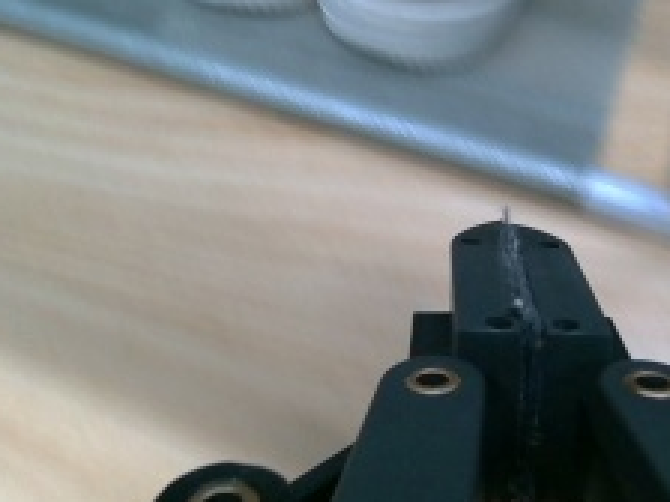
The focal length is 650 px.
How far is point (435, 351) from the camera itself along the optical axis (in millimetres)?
86

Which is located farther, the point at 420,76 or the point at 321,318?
the point at 420,76

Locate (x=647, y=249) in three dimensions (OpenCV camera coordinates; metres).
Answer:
(0.081, 0.000, 0.158)

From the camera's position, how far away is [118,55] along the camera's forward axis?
20.3 centimetres

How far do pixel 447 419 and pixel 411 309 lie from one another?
91 mm

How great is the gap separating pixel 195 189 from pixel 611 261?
0.361 feet

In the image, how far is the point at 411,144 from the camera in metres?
0.178

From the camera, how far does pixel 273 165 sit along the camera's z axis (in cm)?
18.2

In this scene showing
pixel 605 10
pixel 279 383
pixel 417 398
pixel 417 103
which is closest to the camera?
pixel 417 398

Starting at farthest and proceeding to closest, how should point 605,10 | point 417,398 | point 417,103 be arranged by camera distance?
point 605,10 → point 417,103 → point 417,398

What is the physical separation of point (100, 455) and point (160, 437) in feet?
0.039

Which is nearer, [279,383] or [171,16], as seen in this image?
[279,383]

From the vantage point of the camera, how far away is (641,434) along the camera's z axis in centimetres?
5.9

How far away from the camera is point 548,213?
16.7cm

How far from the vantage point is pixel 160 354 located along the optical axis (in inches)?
6.10

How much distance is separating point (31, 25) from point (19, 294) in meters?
0.090

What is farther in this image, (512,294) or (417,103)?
(417,103)

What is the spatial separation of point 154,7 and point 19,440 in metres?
0.137

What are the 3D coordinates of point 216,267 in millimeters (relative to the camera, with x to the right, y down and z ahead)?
(-28, 4, 166)

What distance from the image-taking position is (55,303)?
16.5 cm

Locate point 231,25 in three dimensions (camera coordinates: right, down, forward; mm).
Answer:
(-31, -71, 212)

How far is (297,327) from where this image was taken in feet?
0.511

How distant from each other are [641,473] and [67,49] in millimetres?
204
